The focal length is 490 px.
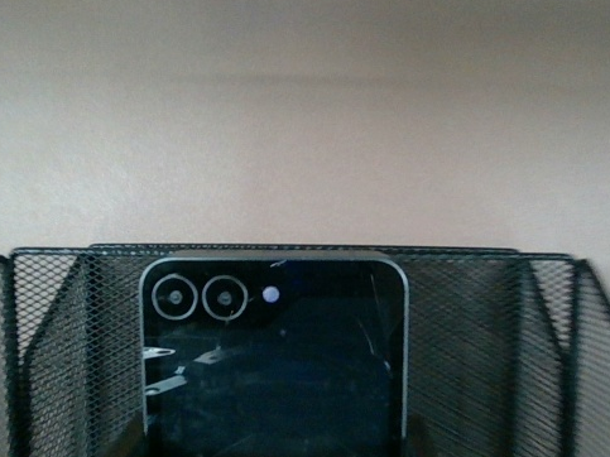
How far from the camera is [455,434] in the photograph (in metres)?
0.268

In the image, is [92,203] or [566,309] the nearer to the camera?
[566,309]

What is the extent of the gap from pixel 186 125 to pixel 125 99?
0.037 m

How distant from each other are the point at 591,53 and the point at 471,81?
2.69 inches

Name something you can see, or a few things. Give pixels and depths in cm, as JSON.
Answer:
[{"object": "black phone", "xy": [270, 391], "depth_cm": 13.3}]

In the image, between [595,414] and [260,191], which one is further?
[260,191]

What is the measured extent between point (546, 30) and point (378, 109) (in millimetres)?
102

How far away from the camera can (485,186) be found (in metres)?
0.270

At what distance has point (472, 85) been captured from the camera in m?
0.272

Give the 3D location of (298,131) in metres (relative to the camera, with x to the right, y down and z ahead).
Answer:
(-0.003, -0.053, 0.274)

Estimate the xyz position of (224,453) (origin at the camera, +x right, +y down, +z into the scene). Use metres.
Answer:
(-0.022, 0.063, 0.132)

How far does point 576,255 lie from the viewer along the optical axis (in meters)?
0.268

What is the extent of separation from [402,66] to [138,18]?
0.148 metres

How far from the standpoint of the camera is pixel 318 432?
0.435 feet

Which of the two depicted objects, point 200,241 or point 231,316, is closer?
point 231,316

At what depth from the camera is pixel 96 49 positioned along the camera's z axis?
0.278 metres

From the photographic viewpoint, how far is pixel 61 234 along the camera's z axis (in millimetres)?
277

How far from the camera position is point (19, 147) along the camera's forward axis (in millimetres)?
278
